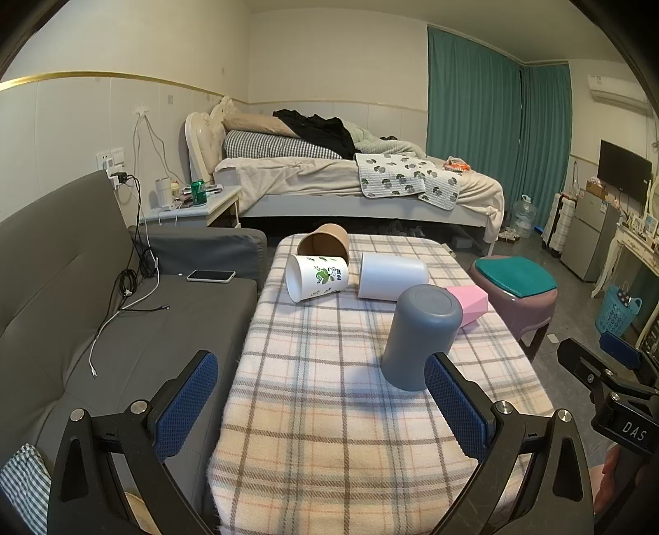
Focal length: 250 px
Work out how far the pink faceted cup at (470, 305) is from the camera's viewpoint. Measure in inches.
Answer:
11.8 in
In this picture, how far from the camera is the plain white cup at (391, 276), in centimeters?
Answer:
35.4 cm
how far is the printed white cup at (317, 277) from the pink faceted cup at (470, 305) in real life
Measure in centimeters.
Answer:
21.8 cm
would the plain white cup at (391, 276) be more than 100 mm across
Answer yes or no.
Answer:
No
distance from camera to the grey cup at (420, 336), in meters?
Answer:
0.213 m
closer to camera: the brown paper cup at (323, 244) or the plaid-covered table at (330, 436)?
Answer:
The plaid-covered table
